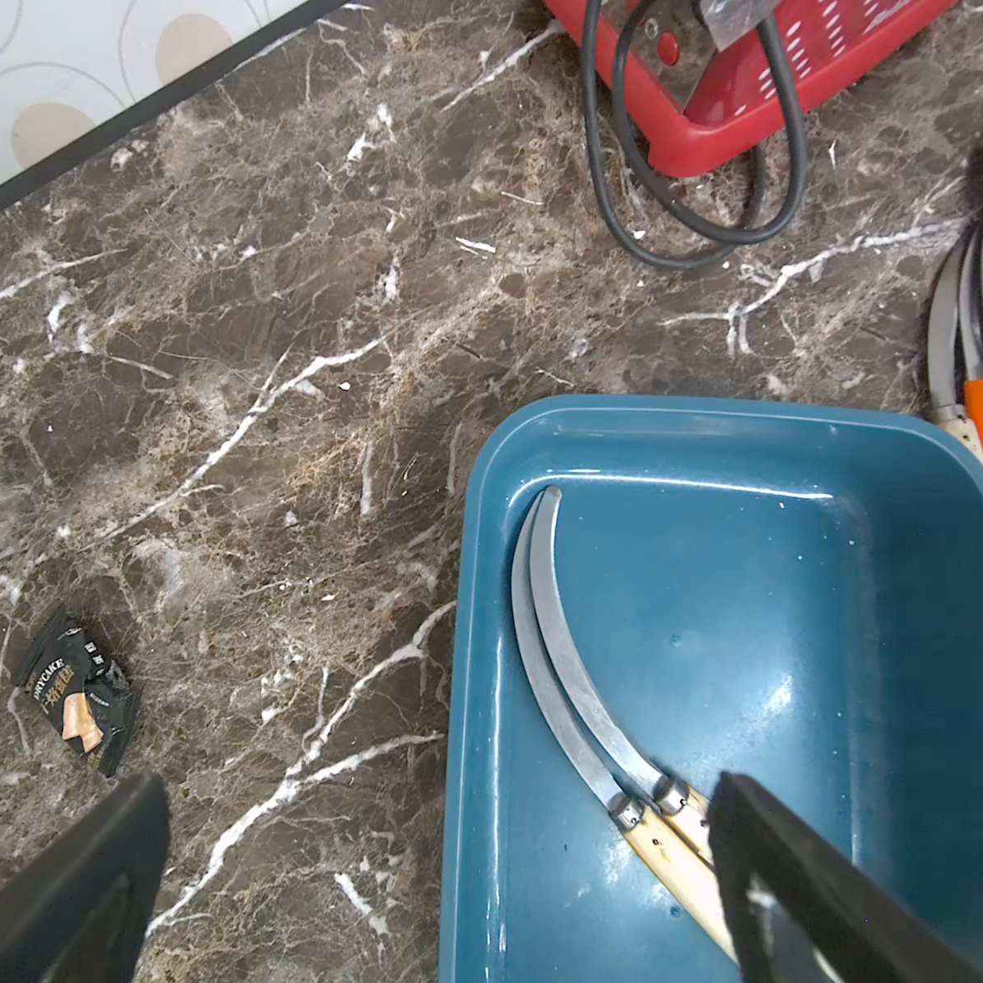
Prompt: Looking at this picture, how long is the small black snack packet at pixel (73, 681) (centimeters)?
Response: 7.7 cm

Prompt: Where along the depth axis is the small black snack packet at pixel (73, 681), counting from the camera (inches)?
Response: 11.7 in

